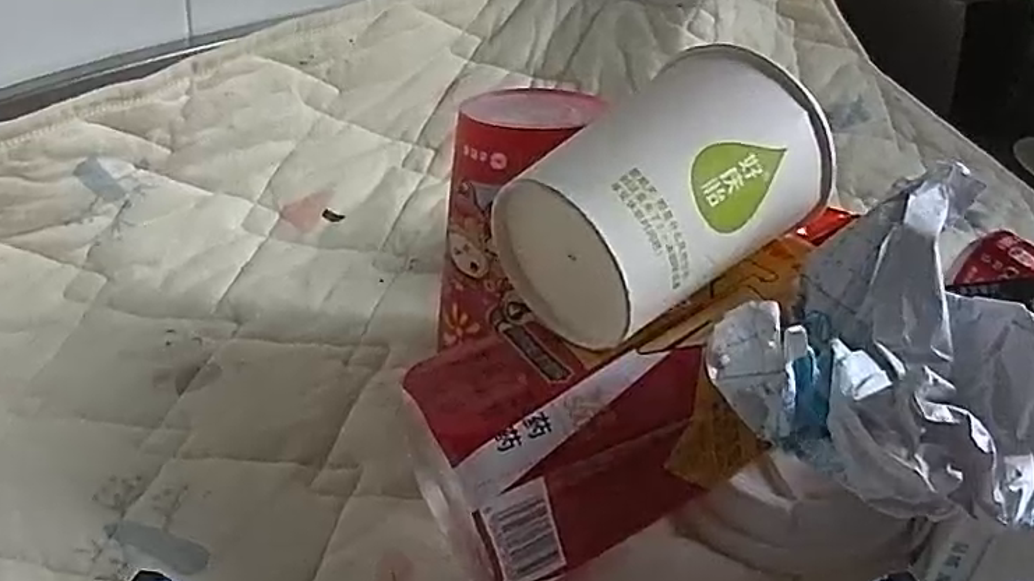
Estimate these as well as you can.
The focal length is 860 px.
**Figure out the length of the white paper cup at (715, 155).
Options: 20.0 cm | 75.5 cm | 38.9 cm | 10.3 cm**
10.3 cm

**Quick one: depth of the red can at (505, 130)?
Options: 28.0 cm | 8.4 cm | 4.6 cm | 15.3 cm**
28.0 cm

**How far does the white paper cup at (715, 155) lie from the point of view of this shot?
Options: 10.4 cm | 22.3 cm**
22.3 cm

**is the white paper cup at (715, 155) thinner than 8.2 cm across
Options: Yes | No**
Yes

